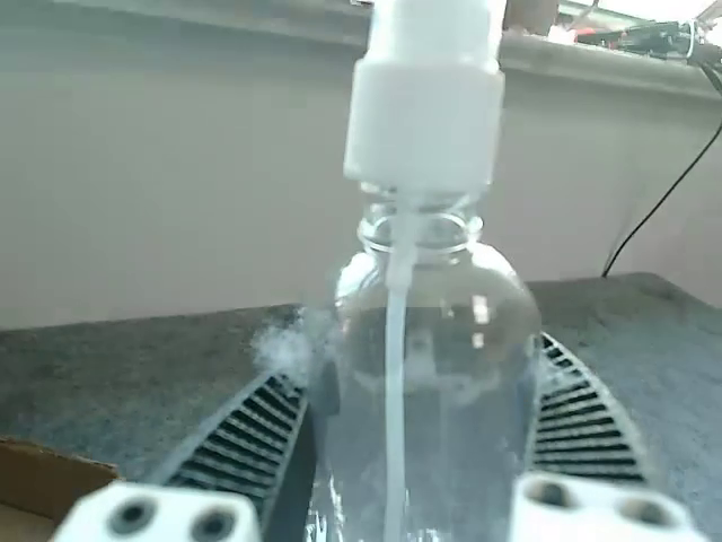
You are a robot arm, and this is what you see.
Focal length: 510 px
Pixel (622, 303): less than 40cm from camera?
no
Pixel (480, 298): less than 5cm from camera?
no
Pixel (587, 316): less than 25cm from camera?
no
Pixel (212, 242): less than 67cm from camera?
yes
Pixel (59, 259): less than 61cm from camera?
yes
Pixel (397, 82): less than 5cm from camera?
no
